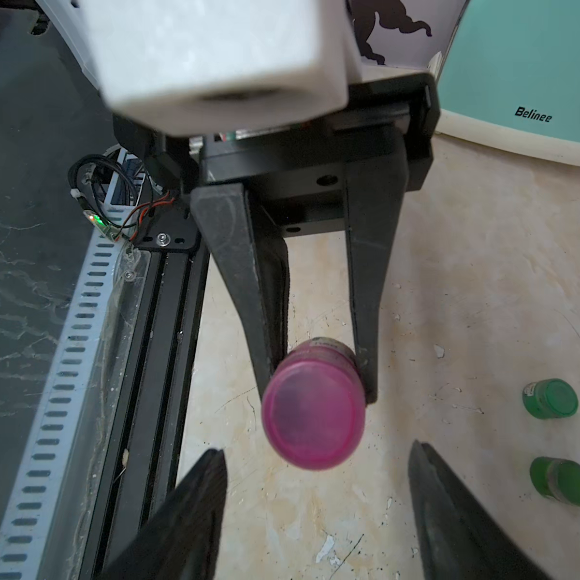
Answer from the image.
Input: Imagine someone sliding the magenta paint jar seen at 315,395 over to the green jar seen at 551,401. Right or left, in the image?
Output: right
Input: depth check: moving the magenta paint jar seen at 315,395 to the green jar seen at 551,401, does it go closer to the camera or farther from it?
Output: farther
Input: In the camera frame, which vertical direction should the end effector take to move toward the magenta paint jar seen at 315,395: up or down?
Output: up
